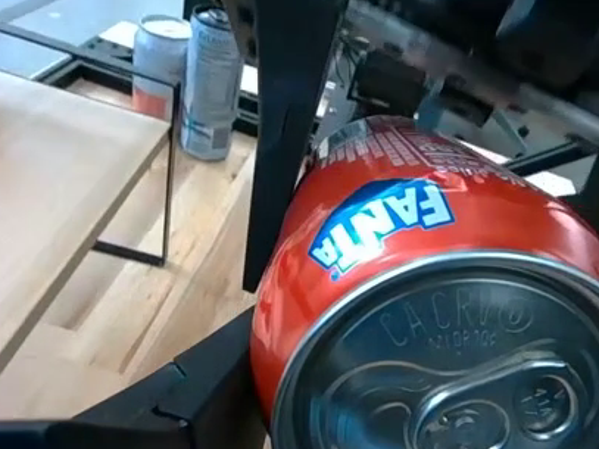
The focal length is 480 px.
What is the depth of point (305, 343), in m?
0.07
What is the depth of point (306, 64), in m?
0.12
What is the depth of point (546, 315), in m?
0.07
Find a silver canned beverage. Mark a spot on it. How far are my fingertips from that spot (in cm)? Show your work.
Where the fingertips would meet: pixel (401, 324), depth ≈ 11.0 cm
Silver canned beverage: pixel (215, 62), depth ≈ 47.1 cm
Ahead = object depth - fingertip depth = 47.1 - 11.0 = 36.1 cm
Right of the fingertips ≈ -15.1 cm
Down from the fingertips ≈ -19.6 cm
Total distance = √(ahead² + right² + down²) = √(36.1² + (-15.1)² + (-19.6)²) = 43.8 cm
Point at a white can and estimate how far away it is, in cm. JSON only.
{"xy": [164, 33], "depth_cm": 48.5}
